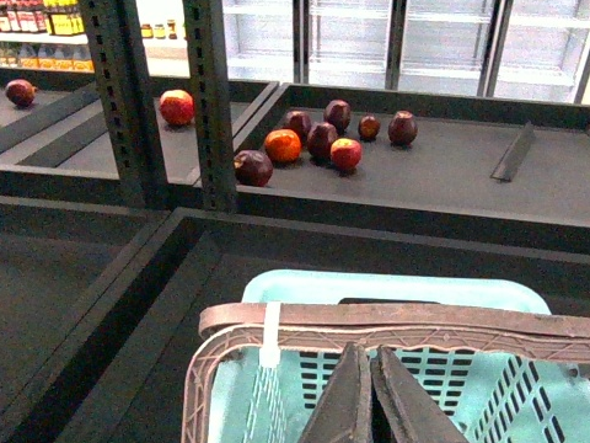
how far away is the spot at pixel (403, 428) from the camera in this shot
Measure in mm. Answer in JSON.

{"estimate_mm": 71}

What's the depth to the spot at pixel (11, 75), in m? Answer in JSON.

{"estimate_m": 1.781}

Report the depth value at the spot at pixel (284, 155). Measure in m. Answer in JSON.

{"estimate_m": 1.189}

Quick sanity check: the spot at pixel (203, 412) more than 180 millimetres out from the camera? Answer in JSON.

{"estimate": true}

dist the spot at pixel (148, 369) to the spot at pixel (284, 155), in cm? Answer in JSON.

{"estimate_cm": 67.6}

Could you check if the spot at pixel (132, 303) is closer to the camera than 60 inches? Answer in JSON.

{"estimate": true}

